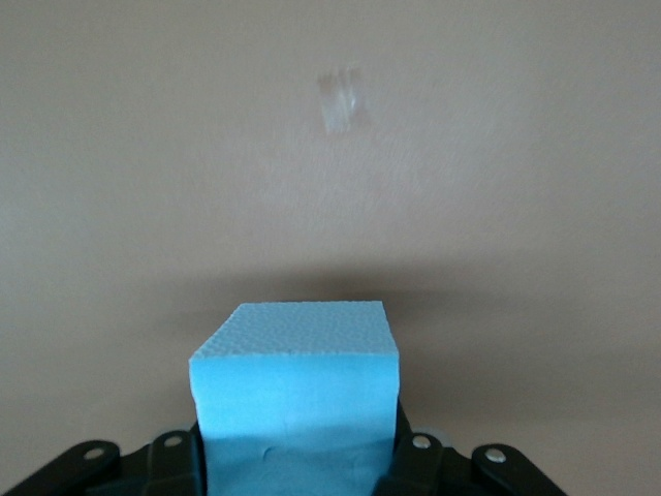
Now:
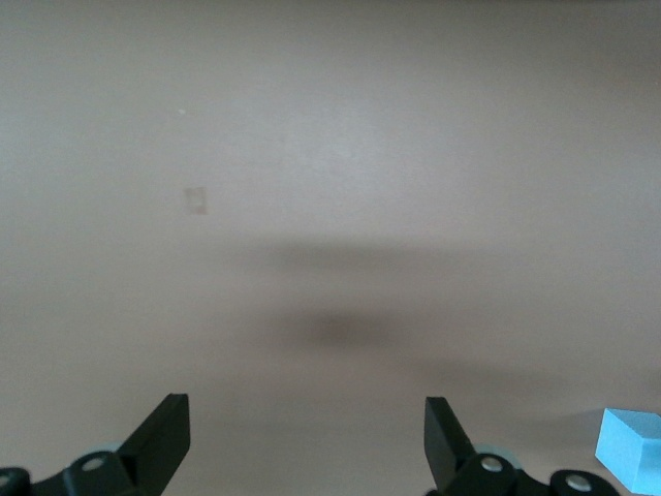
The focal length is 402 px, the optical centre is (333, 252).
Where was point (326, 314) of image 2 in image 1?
out of view
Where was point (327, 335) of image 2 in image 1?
out of view
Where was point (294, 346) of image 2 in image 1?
out of view
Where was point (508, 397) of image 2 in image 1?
out of view
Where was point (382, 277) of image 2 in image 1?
out of view
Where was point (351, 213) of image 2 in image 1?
out of view
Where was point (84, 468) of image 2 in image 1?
on the gripper
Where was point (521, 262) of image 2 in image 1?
out of view
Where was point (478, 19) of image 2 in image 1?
out of view
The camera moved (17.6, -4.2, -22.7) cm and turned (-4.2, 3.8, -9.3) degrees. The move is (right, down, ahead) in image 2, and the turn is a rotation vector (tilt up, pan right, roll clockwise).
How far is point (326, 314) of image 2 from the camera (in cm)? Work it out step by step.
Match in image 1: out of view, so can't triangulate
Depth: about 37.8 cm
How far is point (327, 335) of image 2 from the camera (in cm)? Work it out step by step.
Match in image 1: out of view, so can't triangulate
Depth: about 38.2 cm
